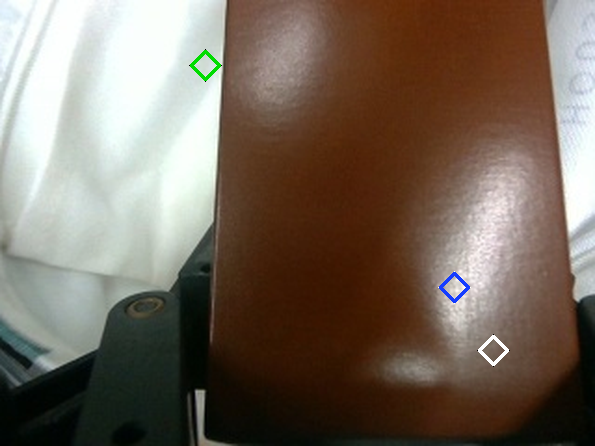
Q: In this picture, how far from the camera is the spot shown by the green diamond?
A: ~21.7 centimeters
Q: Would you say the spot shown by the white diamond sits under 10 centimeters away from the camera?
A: yes
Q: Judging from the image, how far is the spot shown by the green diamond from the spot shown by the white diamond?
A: ~20.1 centimeters
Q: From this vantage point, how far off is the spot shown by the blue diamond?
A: ~6.8 centimeters
